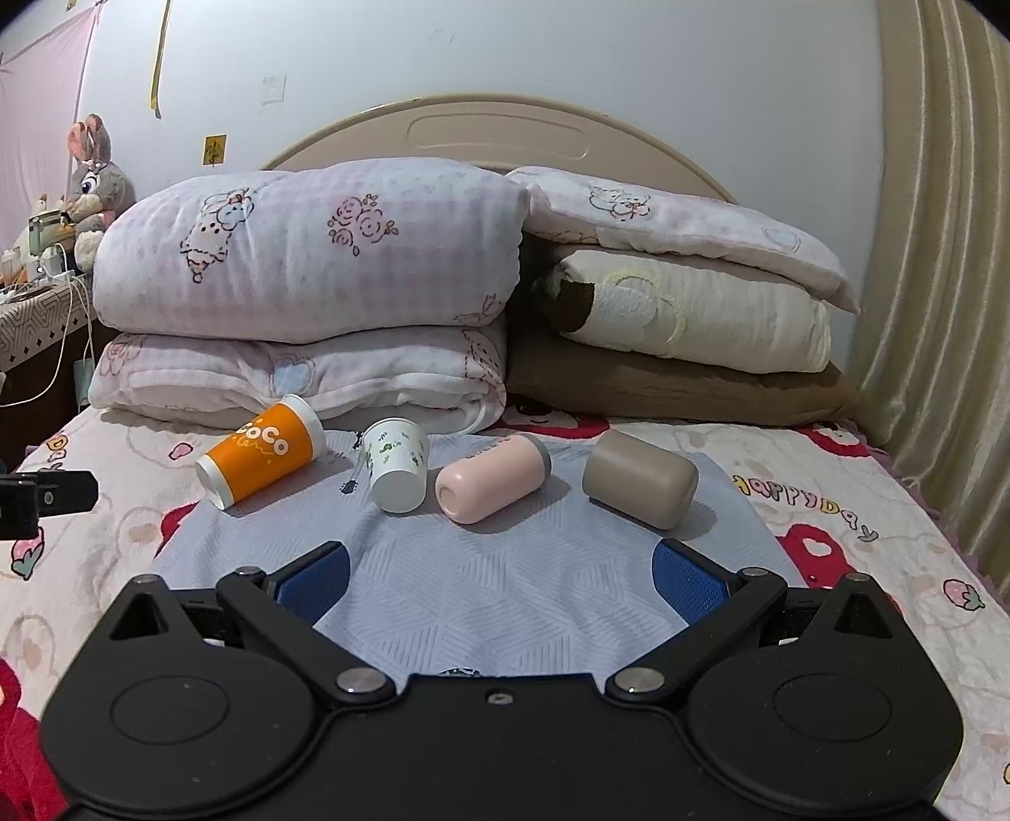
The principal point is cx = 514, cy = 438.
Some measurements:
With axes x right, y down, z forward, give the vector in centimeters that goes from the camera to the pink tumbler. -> (-0.2, 3.4, 42.8)
